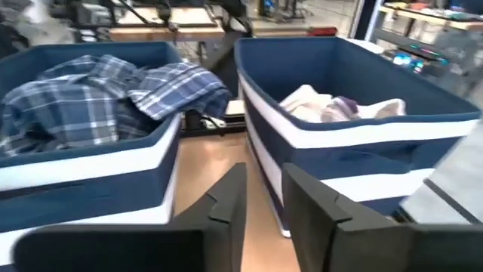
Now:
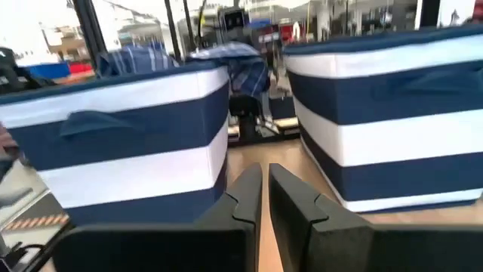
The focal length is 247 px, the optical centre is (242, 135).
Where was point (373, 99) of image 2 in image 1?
[323, 164]
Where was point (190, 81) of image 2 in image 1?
[144, 153]
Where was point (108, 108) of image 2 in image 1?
[43, 182]
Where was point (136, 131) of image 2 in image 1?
[80, 198]
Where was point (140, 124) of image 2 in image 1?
[84, 192]
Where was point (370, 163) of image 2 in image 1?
hidden
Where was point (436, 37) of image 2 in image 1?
[383, 121]
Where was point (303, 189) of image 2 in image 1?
on the gripper
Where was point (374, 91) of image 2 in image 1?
[325, 159]
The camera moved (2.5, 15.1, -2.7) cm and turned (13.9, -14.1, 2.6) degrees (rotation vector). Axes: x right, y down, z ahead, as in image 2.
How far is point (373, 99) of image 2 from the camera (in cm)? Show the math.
Match in image 1: (323, 164)
Lens distortion: small
With the camera's turn undone = (323, 164) rotated by (-13.9, 14.1, -2.6) degrees = (409, 230)
Disparity in y = 230 - 99 = 131 px
Pixels from centre = 230 - 135 = 95 px
Depth = (focal length * move down - pixels from centre * move ahead) / disparity = (247 * 15.1 - 95 * (-2.7)) / 131 = (3729.7 - (-256.5)) / 131 = 3986.2 / 131 = 30.4 cm
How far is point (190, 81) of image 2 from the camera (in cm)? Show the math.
Match in image 1: (144, 153)
Lens distortion: small
With the camera's turn undone = (144, 153) rotated by (-13.9, 14.1, -2.6) degrees = (209, 216)
Disparity in y = 216 - 81 = 135 px
Pixels from centre = 216 - 135 = 81 px
Depth = (focal length * move down - pixels from centre * move ahead) / disparity = (247 * 15.1 - 81 * (-2.7)) / 135 = (3729.7 - (-218.7)) / 135 = 3948.4 / 135 = 29.2 cm
